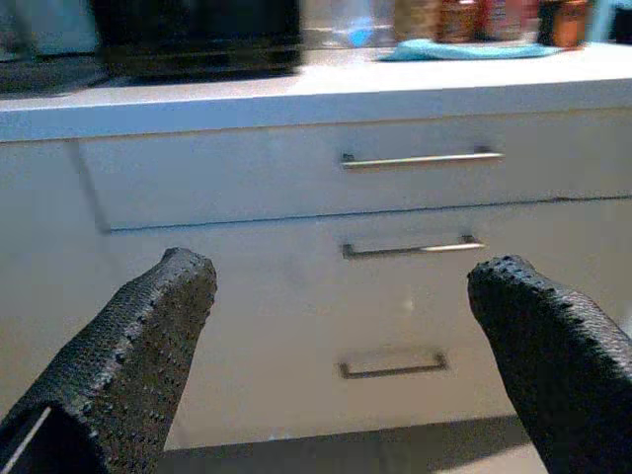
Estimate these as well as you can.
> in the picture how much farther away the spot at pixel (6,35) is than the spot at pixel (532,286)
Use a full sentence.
The front-to-back separation from the spot at pixel (532,286) back to the spot at pixel (6,35) is 29.4 inches.
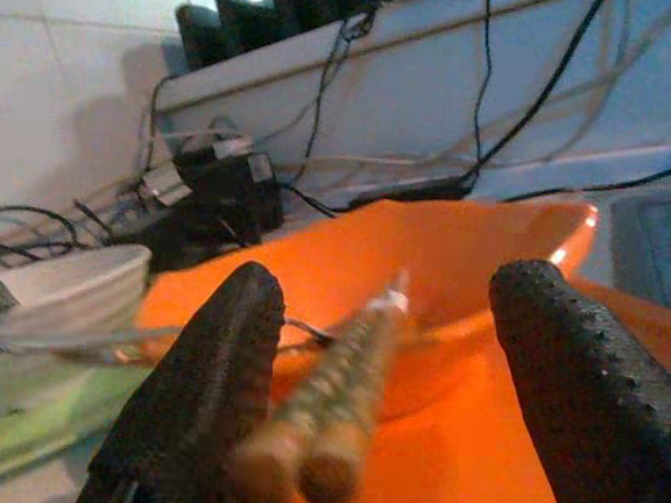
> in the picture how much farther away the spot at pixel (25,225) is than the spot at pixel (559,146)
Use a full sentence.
The front-to-back separation from the spot at pixel (559,146) back to the spot at pixel (25,225) is 3.9 inches.
